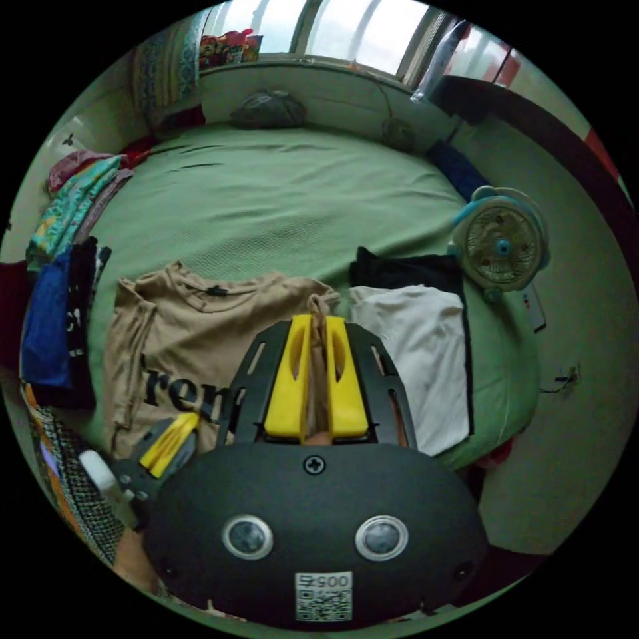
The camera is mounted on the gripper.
Could you tell me how far apart pixel 478,303 and pixel 435,364 really are?
(A) 79 centimeters
(B) 52 centimeters
(C) 34 centimeters
(D) 121 centimeters
C
Quick sanity check: pixel 435,364 more than 60 centimeters out from the camera?
(A) Yes
(B) No
B
i need the depth for pixel 414,401
(A) 231 centimeters
(B) 59 centimeters
(C) 117 centimeters
(D) 30 centimeters
D
